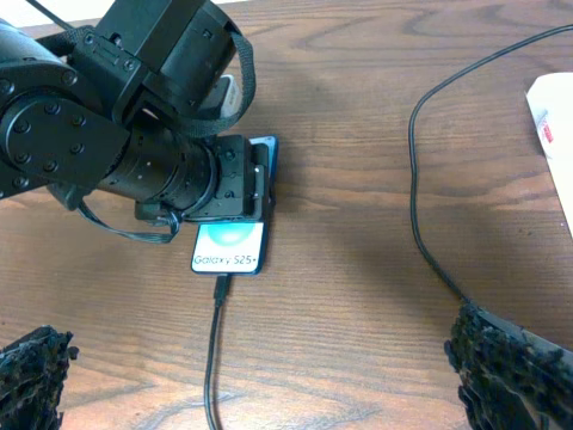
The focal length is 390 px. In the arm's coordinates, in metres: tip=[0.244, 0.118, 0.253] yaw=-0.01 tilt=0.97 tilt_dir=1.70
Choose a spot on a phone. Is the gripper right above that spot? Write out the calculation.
Phone: at (230, 243)
Spot straight below the gripper: (305, 414)
Gap right in the picture ≈ -0.063 m
Gap up in the picture ≈ 0.152 m
Picture right, in the arm's axes = (cos(yaw), sin(yaw)) = (cos(-0.01), sin(-0.01)) = (1.000, -0.010)
Picture up, in the arm's axes = (-sin(yaw), cos(yaw)) = (0.010, 1.000)
Move = gap right × picture right + gap up × picture up = -0.063 × (1.000, -0.010) + 0.152 × (0.010, 1.000) = (-0.061, 0.153) m
Target = tip + move = (0.244, 0.118) + (-0.061, 0.153) = (0.183, 0.271) m
Distance to move = √((-0.061)² + 0.153²) = 0.165 m
Lined up (within 0.02 m)? 0.165 ≥ 0.02, so no
